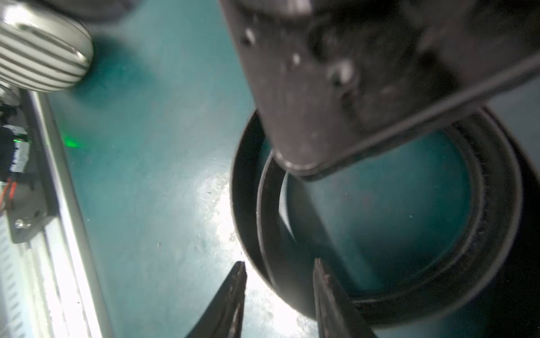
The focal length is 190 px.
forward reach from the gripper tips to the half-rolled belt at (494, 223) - 2.1 cm
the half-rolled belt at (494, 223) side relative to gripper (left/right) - right
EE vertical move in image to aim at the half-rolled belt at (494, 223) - up
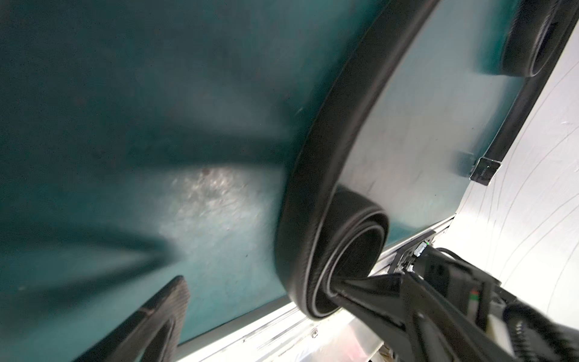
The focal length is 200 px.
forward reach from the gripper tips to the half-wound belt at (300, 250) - 3.1 cm
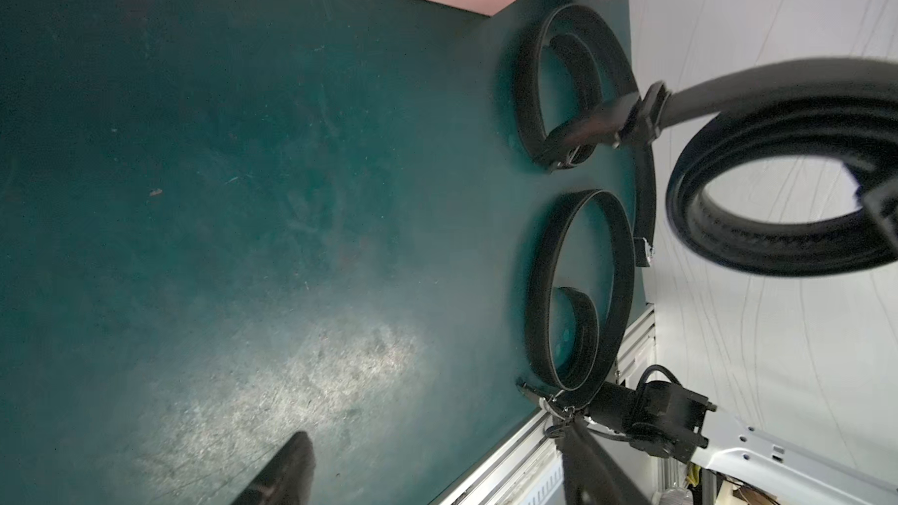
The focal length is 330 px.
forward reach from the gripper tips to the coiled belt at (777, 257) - 12.3 cm
